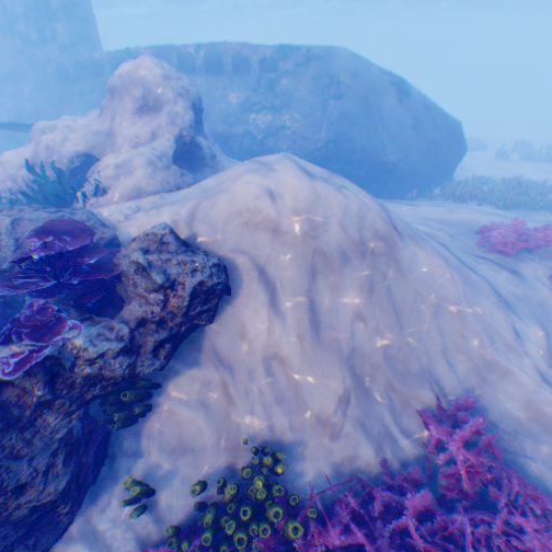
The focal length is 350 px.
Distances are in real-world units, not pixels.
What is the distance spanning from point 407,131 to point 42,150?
1383 centimetres

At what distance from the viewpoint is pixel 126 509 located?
4.91 metres

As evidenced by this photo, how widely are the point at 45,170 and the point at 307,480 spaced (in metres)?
10.5

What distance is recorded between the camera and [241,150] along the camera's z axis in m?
15.7

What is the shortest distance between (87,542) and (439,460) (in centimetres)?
530

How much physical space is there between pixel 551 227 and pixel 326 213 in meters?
8.54

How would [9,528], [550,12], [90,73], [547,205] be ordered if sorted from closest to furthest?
[9,528] → [547,205] → [90,73] → [550,12]

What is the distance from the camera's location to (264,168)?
6657mm

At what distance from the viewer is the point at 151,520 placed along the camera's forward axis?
15.9ft

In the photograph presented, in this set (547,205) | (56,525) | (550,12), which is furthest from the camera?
(550,12)

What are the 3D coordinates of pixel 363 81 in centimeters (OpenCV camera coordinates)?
(353, -804, 1495)

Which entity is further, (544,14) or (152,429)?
(544,14)

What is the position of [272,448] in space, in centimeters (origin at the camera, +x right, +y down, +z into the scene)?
(-8, 266, 538)

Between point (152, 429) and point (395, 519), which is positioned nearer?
point (395, 519)

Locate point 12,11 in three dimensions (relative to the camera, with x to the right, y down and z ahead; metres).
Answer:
(-15.82, -15.83, 20.01)

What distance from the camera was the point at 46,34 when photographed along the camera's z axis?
1953 centimetres

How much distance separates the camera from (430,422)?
5871 mm

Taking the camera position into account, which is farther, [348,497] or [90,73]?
[90,73]

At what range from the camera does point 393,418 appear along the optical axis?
19.5 ft

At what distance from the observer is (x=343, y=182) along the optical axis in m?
7.00

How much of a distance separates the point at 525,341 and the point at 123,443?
7.98 meters

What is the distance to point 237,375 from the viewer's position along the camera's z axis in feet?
18.2

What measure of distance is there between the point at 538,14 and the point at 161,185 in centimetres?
7488
